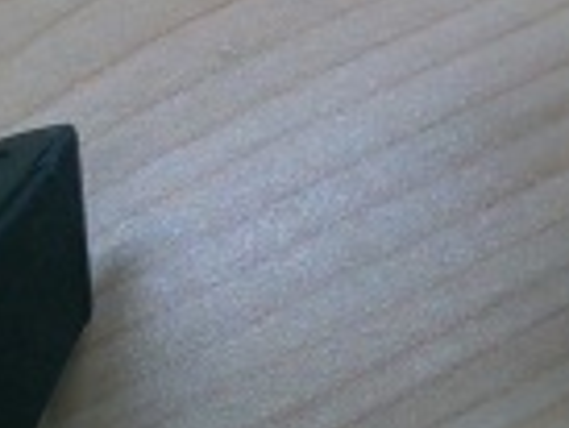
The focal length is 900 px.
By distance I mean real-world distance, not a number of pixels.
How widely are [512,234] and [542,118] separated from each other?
1.7cm

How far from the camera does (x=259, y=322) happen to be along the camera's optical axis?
106 mm

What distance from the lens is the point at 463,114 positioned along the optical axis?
11.7cm

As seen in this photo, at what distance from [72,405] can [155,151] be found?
0.03 meters

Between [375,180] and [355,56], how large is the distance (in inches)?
0.73

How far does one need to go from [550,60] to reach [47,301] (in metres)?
0.07

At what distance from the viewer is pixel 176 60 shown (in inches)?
4.75

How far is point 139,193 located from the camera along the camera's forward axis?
0.11 m

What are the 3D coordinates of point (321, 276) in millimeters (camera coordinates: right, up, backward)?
(5, -7, -108)

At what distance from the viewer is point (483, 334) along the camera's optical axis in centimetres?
10.5

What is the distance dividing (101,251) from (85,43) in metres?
0.03

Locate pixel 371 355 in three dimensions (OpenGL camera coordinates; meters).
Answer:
(0.010, -0.016, -0.104)

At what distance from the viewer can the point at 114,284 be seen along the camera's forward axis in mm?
109

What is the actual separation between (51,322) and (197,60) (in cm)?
4.8

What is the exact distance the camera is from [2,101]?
118 mm

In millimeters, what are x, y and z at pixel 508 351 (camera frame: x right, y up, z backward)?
(26, -16, -104)

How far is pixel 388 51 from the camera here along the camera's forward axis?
0.12m

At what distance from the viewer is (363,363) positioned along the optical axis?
104 mm
